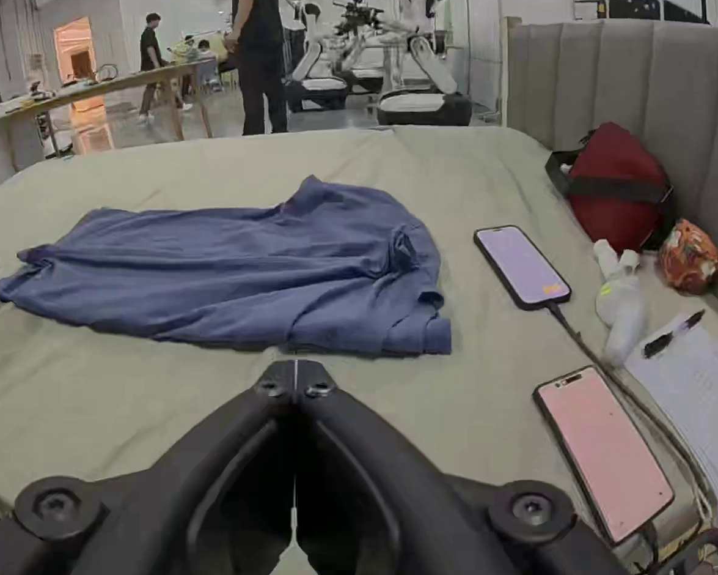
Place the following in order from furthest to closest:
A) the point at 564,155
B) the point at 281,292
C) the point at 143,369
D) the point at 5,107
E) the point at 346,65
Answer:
the point at 346,65 > the point at 5,107 > the point at 564,155 > the point at 281,292 > the point at 143,369

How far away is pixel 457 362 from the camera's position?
0.322 metres

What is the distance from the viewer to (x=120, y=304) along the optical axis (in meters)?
0.343

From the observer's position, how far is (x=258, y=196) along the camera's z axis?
0.616m

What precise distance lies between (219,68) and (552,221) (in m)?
7.066

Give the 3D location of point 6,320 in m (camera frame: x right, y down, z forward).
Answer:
(-0.474, 0.079, 0.309)

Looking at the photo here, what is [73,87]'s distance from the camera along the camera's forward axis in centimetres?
153.6

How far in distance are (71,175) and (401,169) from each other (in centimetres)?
104.7

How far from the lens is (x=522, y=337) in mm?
342

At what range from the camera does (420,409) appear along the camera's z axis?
0.936 feet

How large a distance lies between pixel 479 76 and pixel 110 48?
6875 mm

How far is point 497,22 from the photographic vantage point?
2433mm

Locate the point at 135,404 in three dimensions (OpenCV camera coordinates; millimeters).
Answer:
(-195, 117, 264)

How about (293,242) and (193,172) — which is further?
(193,172)

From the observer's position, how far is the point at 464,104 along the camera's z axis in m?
2.200

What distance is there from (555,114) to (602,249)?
0.490 metres

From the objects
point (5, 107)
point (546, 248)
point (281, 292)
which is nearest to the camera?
point (281, 292)

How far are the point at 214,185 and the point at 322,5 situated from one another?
3.525 meters

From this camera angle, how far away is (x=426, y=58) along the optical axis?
6.880 feet

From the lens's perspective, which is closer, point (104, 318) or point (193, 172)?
point (104, 318)

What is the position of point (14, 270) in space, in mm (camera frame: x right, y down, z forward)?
(-589, 6, 397)

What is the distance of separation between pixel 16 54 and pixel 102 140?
4361mm
